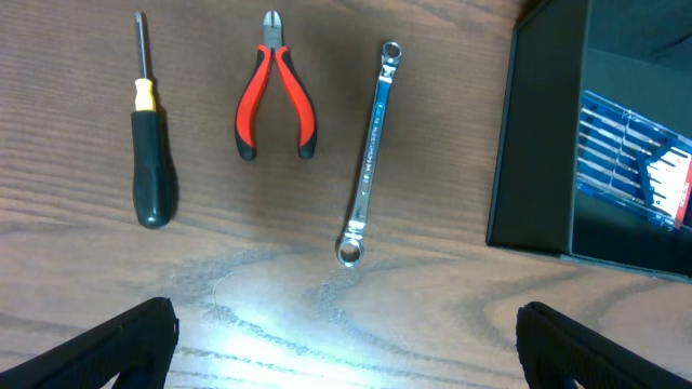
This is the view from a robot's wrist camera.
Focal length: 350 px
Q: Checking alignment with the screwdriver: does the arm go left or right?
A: Left
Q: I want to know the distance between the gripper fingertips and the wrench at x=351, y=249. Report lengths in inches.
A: 6.1 inches
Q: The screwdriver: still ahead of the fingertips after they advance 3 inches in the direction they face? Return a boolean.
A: True
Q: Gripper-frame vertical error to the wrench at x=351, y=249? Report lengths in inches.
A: Down by 2.8 inches
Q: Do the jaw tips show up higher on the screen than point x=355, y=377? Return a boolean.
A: True
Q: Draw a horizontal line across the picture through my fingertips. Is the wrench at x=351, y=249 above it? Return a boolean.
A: True
